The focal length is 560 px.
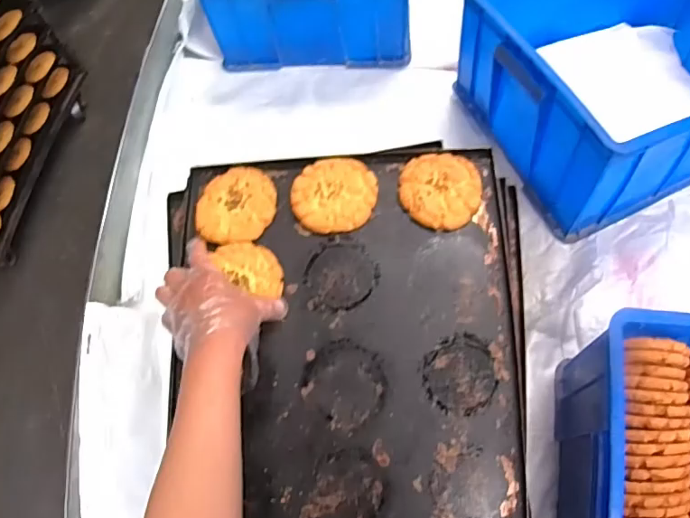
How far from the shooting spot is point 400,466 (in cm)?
57.5

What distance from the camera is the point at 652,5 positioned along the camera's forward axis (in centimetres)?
83.4

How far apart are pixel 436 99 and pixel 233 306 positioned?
551 mm

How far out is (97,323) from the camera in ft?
2.180

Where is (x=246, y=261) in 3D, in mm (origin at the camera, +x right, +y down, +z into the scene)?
(-117, 3, 657)

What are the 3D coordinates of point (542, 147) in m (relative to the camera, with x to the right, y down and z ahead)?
(0.259, -0.148, 0.692)

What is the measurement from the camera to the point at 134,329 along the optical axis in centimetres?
71.3

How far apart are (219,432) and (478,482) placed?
0.967 feet

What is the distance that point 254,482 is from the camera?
58.0 cm

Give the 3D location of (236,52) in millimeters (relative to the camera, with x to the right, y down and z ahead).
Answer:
(-189, -359, 907)

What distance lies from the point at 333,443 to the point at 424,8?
79.2 centimetres

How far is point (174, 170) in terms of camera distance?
82.8cm

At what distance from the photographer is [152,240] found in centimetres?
78.0

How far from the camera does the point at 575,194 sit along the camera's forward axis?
680 mm

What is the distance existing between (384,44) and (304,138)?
0.219 meters

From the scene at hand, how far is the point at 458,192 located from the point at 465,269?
0.098 m

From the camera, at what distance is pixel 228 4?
795mm
